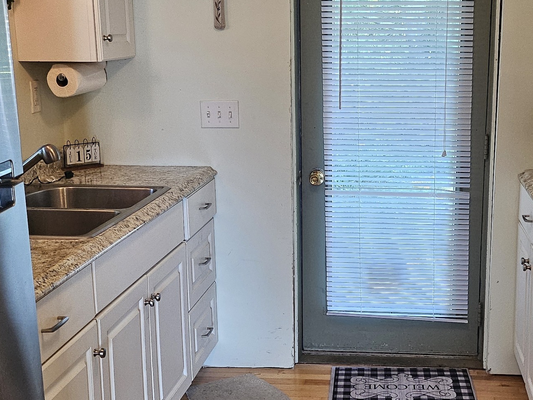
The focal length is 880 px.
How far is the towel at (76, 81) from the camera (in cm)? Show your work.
Edge pixels: (46, 81), (106, 80)
Actual span ≈ 23.5 cm
Apparent span = √((106 - 46)² + (81 - 80)²) = 60 px
Distance from the camera = focal length · actual span / apparent span = 880 · 23.5 / 60 = 344.7 cm
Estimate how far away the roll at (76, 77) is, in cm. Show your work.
Edge pixels: (46, 80), (106, 78)
Actual span ≈ 23.5 cm
Apparent span = √((106 - 46)² + (80 - 78)²) = 60 px
Distance from the camera = focal length · actual span / apparent span = 880 · 23.5 / 60 = 344.7 cm
